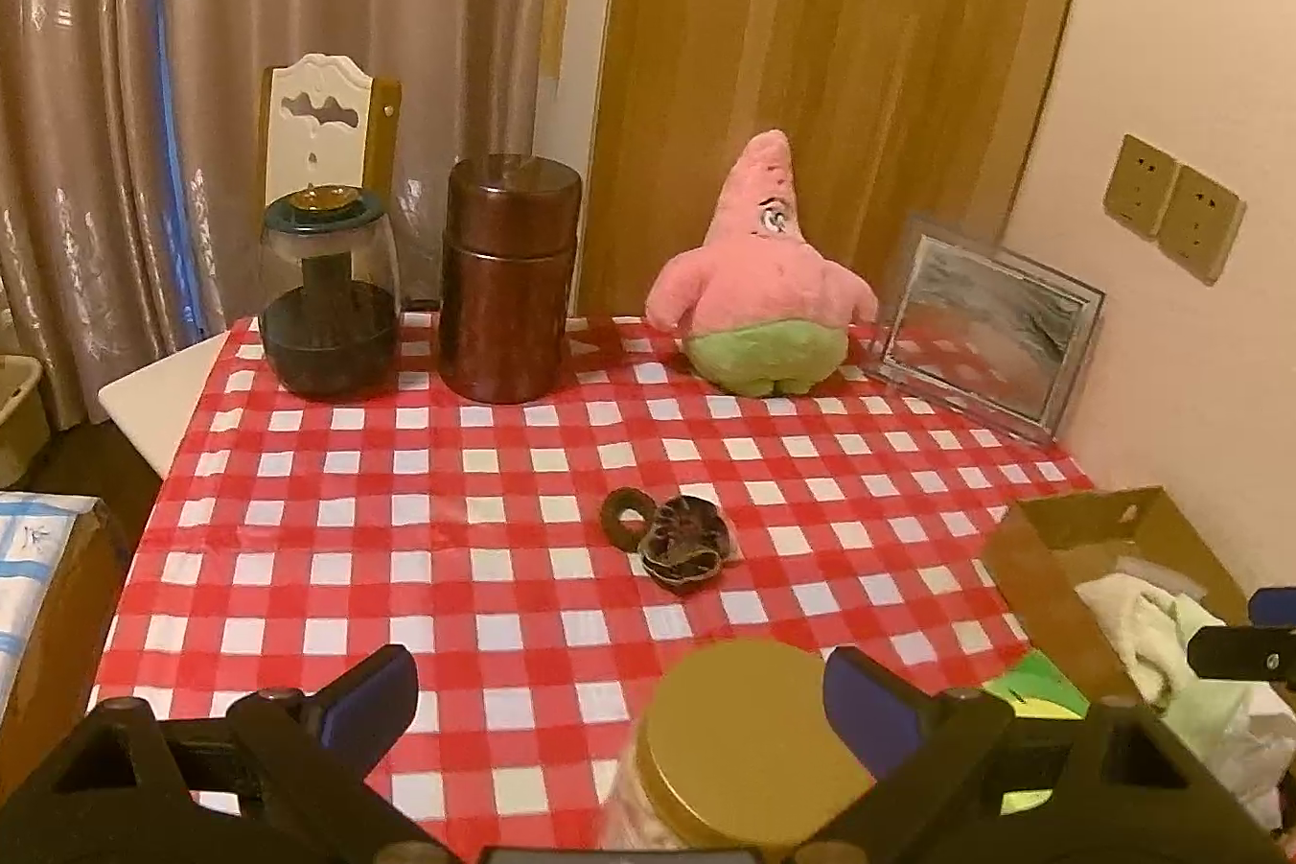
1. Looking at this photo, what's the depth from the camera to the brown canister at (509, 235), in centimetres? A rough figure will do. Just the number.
51
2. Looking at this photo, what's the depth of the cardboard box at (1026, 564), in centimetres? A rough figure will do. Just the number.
46
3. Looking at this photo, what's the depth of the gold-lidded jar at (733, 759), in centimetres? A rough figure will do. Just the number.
24
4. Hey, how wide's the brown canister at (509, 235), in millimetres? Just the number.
103
